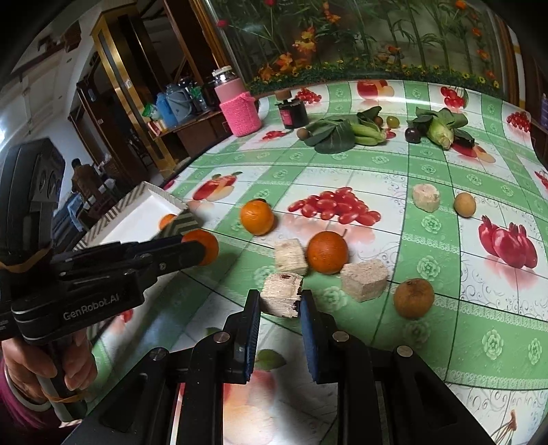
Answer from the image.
what is distance of point (184, 179) to the camera
Approximately 16 inches.
what is distance of point (178, 176) to the camera
Approximately 16 inches.
what is distance of point (159, 141) to the camera
Approximately 68 inches.
what is distance of point (363, 168) to the camera
Approximately 9 inches.
what is distance of point (256, 369) to the camera
Approximately 5 inches.
